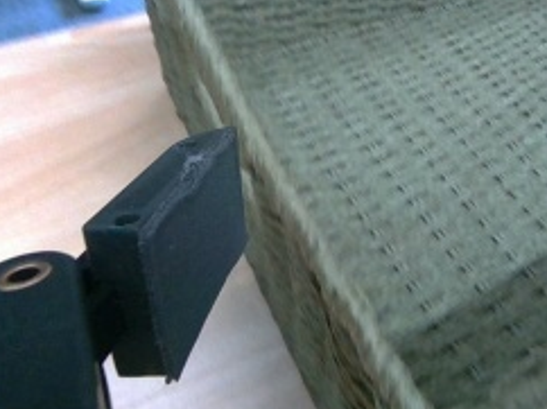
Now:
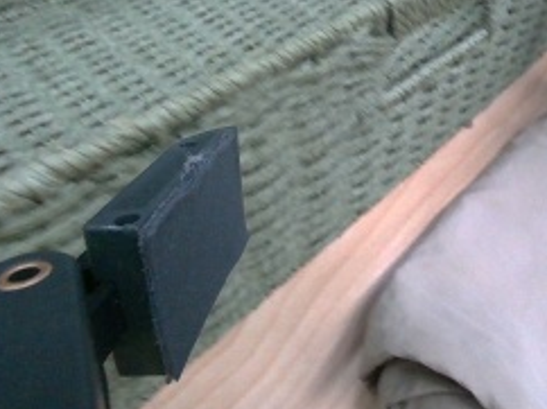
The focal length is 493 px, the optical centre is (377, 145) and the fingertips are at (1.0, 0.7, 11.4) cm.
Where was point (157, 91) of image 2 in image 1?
[438, 147]
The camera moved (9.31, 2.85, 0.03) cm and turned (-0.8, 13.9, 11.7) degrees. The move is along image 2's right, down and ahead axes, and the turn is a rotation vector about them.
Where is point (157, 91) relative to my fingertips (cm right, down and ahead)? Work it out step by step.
Match in image 1: (438, 147)
Lens distortion: small
With the camera's turn undone = (438, 147) rotated by (0.8, -13.9, -11.7) degrees = (317, 140)
Disparity in x = 317 - 157 = 160 px
Pixels from centre = 317 - 377 = -60 px
Depth = (focal length * move right - pixels from centre * move ahead) / disparity = (493 * 9.31 - (-60) * 0.03) / 160 = (4589.83 - (-1.8)) / 160 = 4591.63 / 160 = 28.7 cm
Right of the camera = (x - centre x) * depth / focal length = (157 - 377) * 28.7 / 493 = -12.8 cm
Down from the camera = (y - centre y) * depth / focal length = (91 - 145) * 28.7 / 493 = -3.1 cm
From the fingertips = (right, down, depth) - fingertips = (-12.8, -3.1, 28.7) - (1.0, 0.7, 11.4) = (-13.8, -3.8, 17.3) cm
Between the fingers? no
